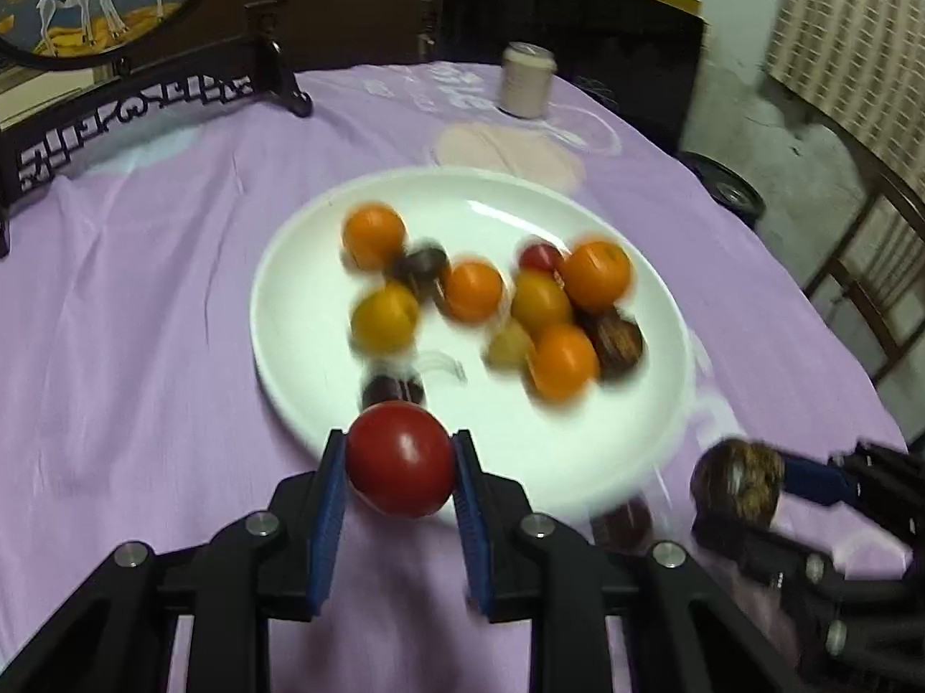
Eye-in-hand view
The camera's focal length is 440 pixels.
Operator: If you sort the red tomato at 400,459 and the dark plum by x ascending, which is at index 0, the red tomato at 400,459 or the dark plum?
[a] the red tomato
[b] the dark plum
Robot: [a]
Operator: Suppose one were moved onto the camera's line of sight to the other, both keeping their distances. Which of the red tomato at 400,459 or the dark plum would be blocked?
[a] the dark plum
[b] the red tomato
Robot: [a]
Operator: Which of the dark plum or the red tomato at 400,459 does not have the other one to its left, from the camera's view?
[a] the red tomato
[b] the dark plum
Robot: [a]
